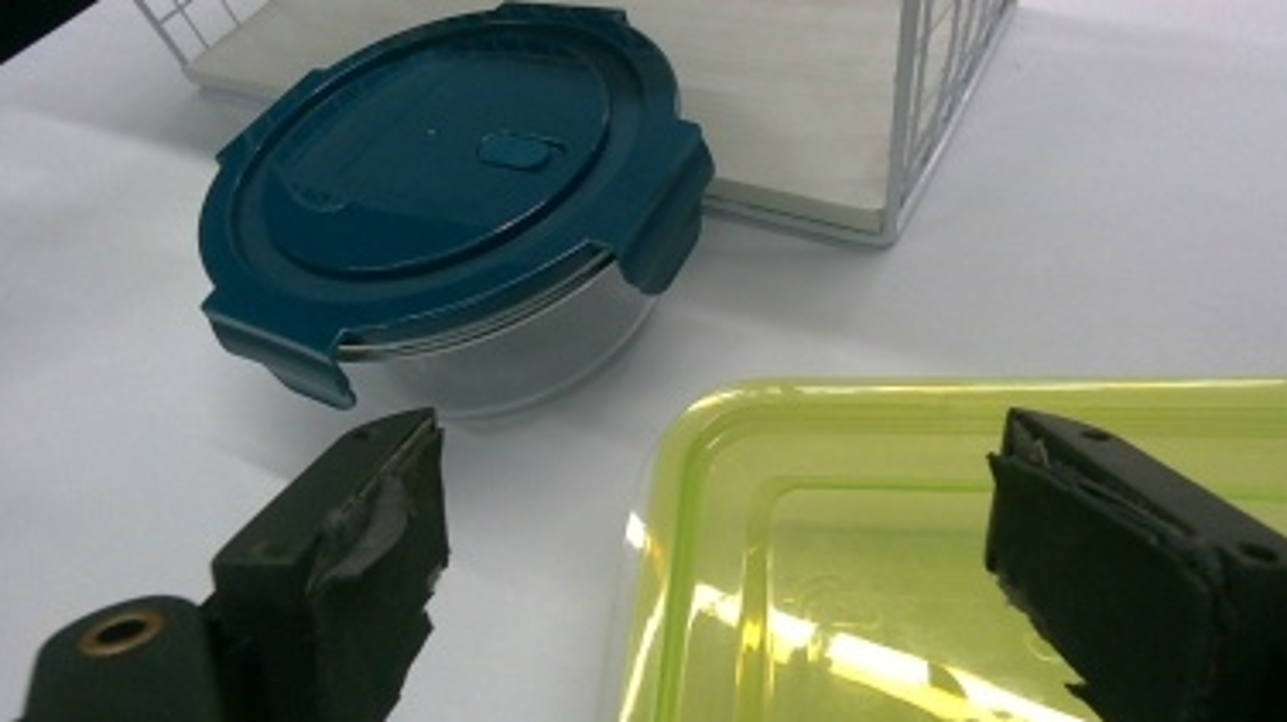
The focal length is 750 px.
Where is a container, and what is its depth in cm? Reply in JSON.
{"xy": [826, 83], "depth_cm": 28.8}
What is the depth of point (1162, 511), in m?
0.070
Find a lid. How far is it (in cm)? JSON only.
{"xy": [480, 162], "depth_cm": 20.9}
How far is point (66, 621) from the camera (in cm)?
23.1
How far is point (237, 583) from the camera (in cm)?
6.4
